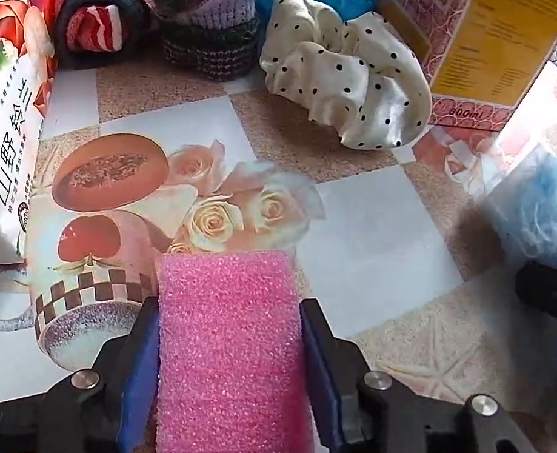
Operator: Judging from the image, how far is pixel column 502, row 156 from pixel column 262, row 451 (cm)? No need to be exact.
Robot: around 20 centimetres
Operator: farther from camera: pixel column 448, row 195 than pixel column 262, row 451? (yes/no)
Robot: yes
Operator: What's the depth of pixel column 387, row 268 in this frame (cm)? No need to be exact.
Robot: around 14 centimetres
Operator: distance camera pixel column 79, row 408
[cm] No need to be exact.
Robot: around 6 centimetres
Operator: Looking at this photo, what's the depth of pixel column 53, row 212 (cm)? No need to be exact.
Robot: around 14 centimetres
